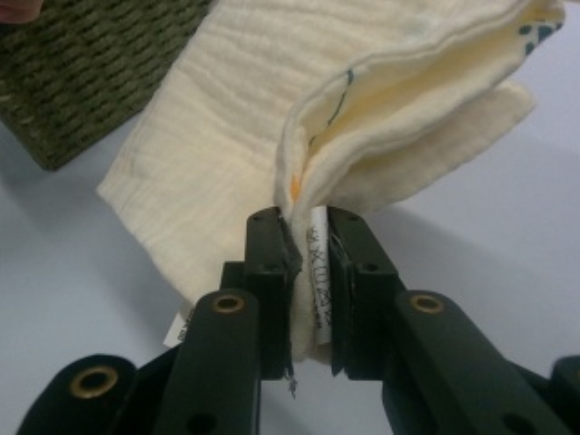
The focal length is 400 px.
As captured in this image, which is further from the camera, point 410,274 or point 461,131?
point 410,274

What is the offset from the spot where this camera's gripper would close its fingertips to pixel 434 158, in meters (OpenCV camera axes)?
(0.043, -0.025, 0.015)

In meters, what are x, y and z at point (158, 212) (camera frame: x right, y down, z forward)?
(-0.049, -0.002, 0.144)

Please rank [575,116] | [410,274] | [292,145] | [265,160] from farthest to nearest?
[575,116], [410,274], [265,160], [292,145]

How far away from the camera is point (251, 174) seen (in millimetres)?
134

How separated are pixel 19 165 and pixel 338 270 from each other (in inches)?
13.26

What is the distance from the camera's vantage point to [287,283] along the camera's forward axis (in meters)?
0.079

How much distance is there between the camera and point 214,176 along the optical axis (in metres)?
0.144

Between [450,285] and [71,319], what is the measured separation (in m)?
0.212

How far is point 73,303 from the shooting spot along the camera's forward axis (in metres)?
0.230

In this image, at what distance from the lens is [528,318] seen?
0.192 meters

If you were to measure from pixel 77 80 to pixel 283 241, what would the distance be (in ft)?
0.891

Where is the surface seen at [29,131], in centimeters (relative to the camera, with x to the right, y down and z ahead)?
(-19.1, -6.3, 27.7)

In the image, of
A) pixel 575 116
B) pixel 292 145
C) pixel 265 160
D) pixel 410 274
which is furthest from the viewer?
pixel 575 116

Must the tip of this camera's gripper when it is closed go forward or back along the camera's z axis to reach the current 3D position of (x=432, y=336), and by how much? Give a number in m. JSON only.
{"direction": "back", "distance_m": 0.051}

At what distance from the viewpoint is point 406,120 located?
107 mm

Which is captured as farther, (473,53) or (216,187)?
(216,187)

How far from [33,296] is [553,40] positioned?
419 millimetres

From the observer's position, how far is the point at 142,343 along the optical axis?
0.686ft

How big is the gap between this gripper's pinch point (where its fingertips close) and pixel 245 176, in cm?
3.5

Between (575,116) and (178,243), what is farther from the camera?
(575,116)

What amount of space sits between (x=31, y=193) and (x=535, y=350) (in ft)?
1.115

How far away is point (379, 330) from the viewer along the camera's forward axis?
0.250 ft

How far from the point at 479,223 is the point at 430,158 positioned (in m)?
0.119

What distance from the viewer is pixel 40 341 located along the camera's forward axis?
21.7cm

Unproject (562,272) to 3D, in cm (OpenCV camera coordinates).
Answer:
(13.6, 2.8, 20.4)

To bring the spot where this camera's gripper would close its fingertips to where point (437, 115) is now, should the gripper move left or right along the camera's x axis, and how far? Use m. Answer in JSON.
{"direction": "right", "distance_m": 0.037}
